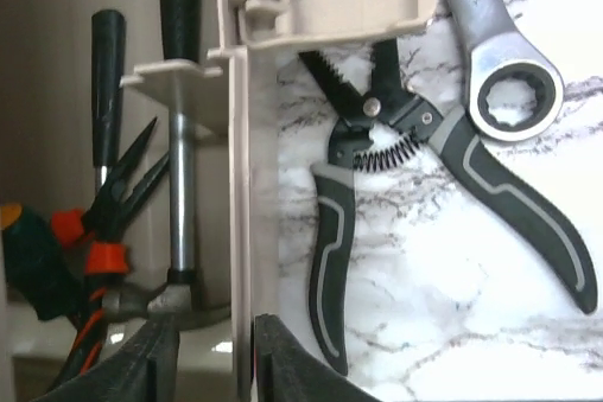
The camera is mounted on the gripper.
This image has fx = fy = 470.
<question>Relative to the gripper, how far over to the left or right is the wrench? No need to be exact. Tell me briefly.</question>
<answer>About 5 inches right, I think.</answer>
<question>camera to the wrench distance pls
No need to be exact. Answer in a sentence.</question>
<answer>The depth is 8 inches.</answer>
